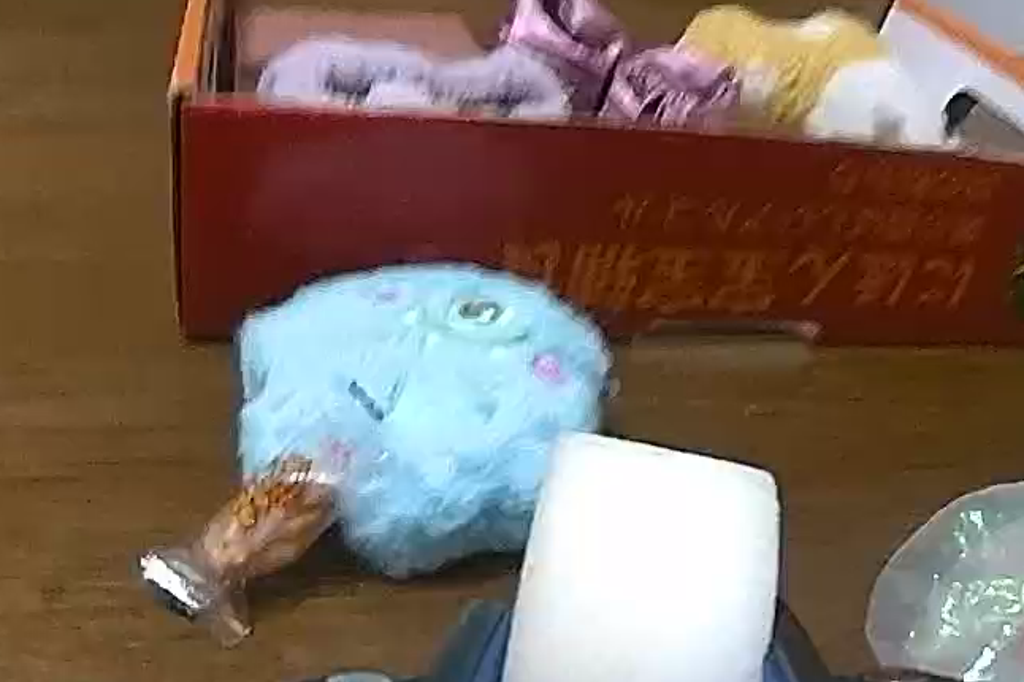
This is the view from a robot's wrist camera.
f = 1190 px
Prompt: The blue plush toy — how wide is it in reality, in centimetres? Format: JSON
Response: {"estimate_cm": 7.8}

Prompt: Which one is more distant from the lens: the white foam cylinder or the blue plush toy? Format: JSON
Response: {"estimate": "blue plush toy"}

